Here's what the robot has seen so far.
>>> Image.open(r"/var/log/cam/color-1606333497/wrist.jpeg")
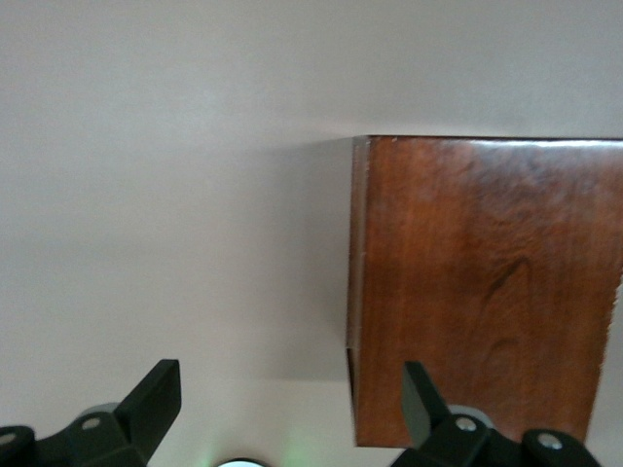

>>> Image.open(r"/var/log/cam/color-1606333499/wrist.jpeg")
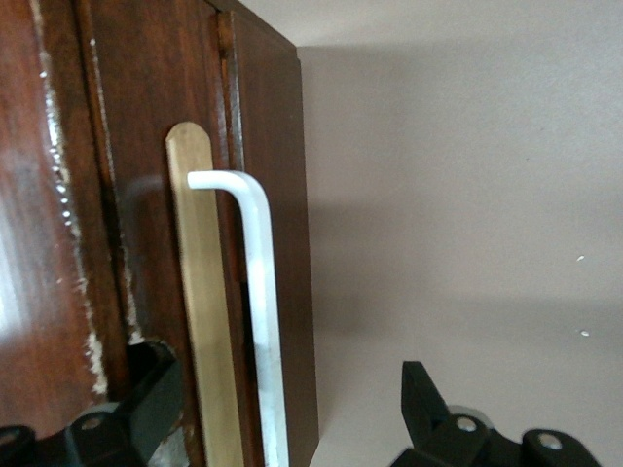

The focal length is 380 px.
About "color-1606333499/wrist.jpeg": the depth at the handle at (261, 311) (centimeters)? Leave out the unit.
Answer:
16.2
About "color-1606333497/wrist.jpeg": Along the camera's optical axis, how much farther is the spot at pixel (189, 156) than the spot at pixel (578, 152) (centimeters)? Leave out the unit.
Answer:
22.6
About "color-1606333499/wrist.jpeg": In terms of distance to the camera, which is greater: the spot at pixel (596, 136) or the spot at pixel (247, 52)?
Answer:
spot at pixel (596, 136)
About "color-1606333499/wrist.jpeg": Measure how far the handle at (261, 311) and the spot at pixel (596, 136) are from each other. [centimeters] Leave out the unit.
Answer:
23.7
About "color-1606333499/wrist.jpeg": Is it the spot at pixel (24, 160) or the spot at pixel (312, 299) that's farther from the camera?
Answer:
spot at pixel (312, 299)
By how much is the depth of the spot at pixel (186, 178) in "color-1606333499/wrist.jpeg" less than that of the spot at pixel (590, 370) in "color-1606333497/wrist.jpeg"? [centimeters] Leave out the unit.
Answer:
23.7
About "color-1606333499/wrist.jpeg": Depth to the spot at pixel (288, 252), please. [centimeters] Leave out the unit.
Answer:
26.8
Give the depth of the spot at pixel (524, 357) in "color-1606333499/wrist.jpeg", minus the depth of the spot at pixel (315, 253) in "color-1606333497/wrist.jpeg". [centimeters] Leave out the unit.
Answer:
-31.9
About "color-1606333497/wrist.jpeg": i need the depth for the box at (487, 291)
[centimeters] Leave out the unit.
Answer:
37.9
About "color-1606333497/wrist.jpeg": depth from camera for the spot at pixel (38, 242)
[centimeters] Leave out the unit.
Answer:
61.2
